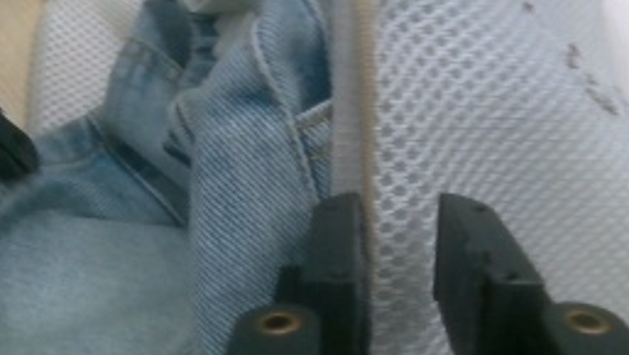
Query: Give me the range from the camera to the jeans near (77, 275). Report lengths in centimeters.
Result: Somewhere near 19.4 cm.
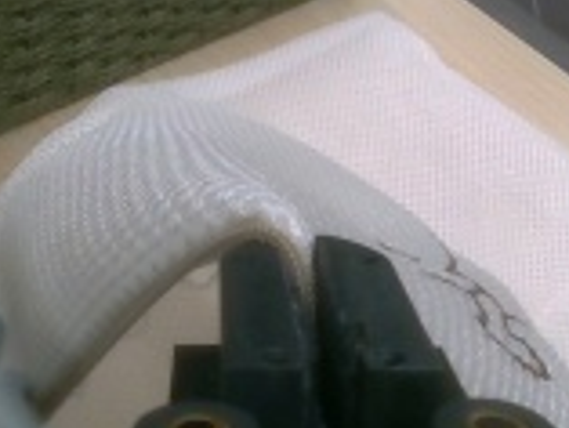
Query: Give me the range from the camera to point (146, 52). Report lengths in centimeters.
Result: Somewhere near 39.0 cm.
